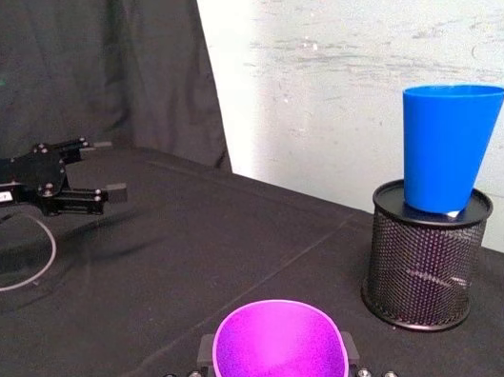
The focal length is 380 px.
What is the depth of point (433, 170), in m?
0.255
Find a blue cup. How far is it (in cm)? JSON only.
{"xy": [450, 119], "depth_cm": 23.3}
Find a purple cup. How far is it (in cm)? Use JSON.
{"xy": [280, 354], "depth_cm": 17.4}
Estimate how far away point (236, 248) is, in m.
0.434
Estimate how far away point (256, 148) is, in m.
1.018
